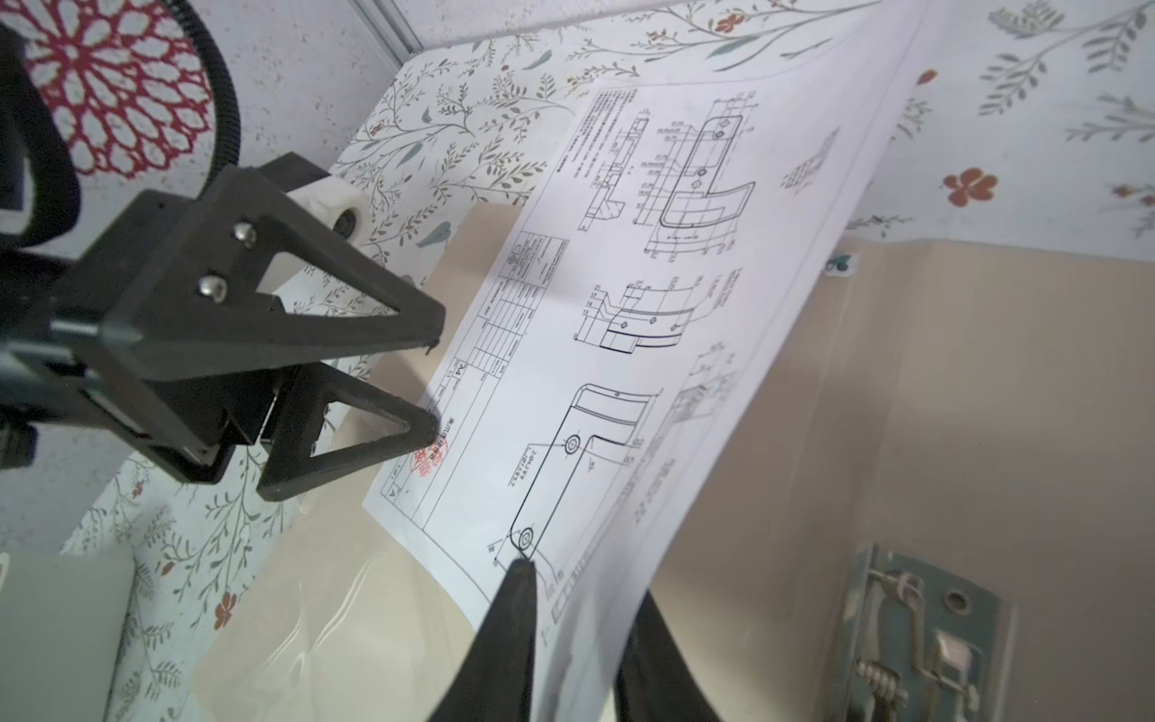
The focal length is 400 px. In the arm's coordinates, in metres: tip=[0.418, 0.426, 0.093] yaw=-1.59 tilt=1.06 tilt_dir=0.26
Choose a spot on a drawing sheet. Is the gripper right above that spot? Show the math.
Drawing sheet: at (615, 344)
Where the gripper would land: (648, 589)
Gap right in the picture: about -0.005 m
Gap up in the picture: about 0.096 m
Picture right, in the arm's axes = (cos(yaw), sin(yaw)) = (cos(-1.59), sin(-1.59)) = (-0.019, -1.000)
Picture up, in the arm's axes = (-sin(yaw), cos(yaw)) = (1.000, -0.019)
Move = gap right * picture right + gap up * picture up = -0.005 * (-0.019, -1.000) + 0.096 * (1.000, -0.019) = (0.096, 0.003) m
Goal = tip + move = (0.418, 0.426) + (0.096, 0.003) = (0.514, 0.429) m
Length of the move = sqrt(0.096^2 + 0.003^2) = 0.096 m
Lined up (within 0.02 m)? 0.096 >= 0.02, so no
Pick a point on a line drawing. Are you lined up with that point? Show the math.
Line drawing: at (603, 209)
Where the gripper would land: (648, 589)
Gap right in the picture: about -0.006 m
Gap up in the picture: about 0.181 m
Picture right, in the arm's axes = (cos(yaw), sin(yaw)) = (cos(-1.59), sin(-1.59)) = (-0.019, -1.000)
Picture up, in the arm's axes = (-sin(yaw), cos(yaw)) = (1.000, -0.019)
Move = gap right * picture right + gap up * picture up = -0.006 * (-0.019, -1.000) + 0.181 * (1.000, -0.019) = (0.181, 0.003) m
Goal = tip + move = (0.418, 0.426) + (0.181, 0.003) = (0.599, 0.429) m
Length of the move = sqrt(0.181^2 + 0.003^2) = 0.181 m
Lined up (within 0.02 m)? 0.181 >= 0.02, so no
